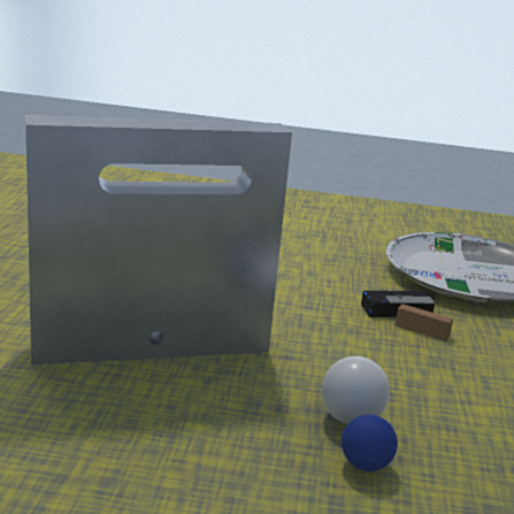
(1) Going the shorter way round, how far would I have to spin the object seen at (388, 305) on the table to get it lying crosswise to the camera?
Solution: 9°
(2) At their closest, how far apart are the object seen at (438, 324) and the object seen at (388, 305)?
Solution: 1.0cm
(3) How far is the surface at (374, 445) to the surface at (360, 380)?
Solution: 6.7cm
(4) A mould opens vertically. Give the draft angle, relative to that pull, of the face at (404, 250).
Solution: 57°
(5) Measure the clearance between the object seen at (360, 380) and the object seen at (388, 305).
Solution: 18.0cm
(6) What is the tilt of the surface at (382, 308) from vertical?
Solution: 1°
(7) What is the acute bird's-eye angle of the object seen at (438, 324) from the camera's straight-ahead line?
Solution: 63°
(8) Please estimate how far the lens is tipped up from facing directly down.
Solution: 68°
